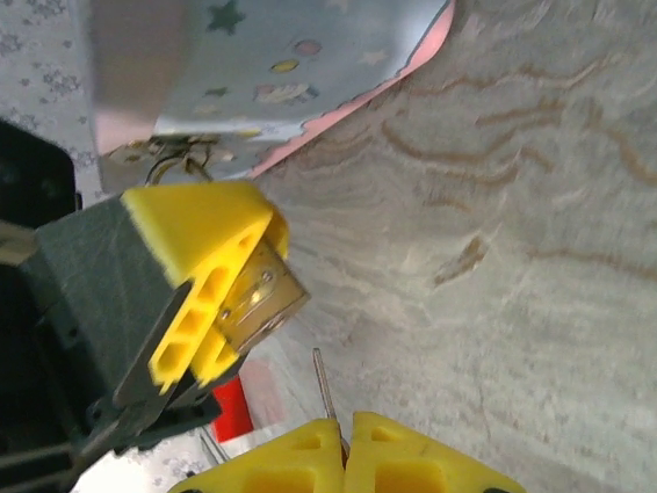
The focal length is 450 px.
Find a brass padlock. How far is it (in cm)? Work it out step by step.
Location: (262, 297)
Edge pixels: (216, 325), (289, 267)
Apparent size = √((289 - 216)² + (325 - 267)²) = 93 px
Actual size ≈ 2.9 cm
Distance from the camera = focal length × actual size / apparent size = 450 × 2.9 / 93 = 14.0 cm
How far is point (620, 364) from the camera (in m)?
0.085
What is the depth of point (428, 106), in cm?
11.8
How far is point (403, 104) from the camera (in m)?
0.127
